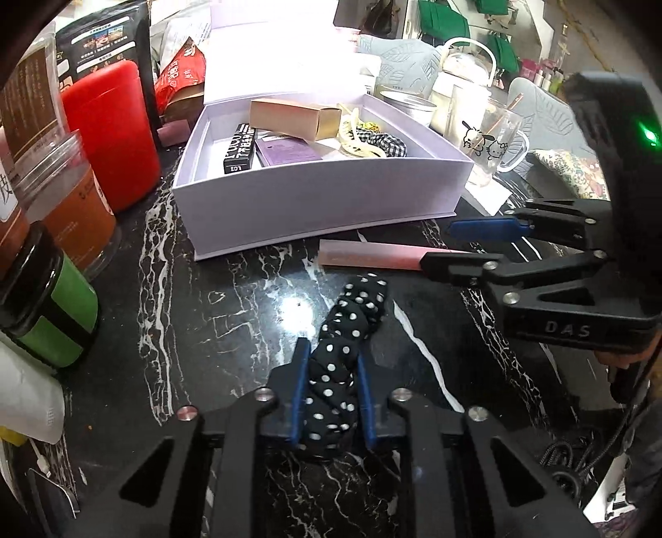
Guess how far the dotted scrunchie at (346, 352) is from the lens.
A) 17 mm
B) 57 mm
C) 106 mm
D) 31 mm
C)
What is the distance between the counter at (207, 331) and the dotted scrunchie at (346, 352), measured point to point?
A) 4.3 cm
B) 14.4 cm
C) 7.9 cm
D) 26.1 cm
C)
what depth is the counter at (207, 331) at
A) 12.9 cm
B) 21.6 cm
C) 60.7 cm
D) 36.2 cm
A)
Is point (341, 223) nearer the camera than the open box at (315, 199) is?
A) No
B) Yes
A)
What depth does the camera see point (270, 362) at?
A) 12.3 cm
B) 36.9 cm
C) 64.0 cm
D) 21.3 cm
A)
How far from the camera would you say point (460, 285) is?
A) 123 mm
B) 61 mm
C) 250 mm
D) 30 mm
A)
